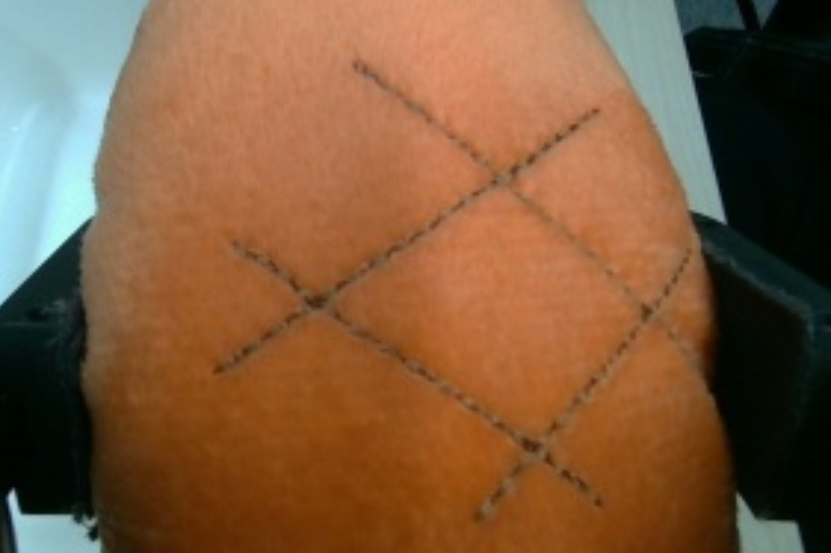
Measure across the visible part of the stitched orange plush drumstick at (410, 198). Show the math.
Physical size ≈ 6.7 cm
Edges: (96, 198), (684, 198)
Apparent size = 684 - 96 = 588 px
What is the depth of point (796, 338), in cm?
6.6
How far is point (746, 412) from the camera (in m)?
0.073
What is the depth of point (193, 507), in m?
0.061
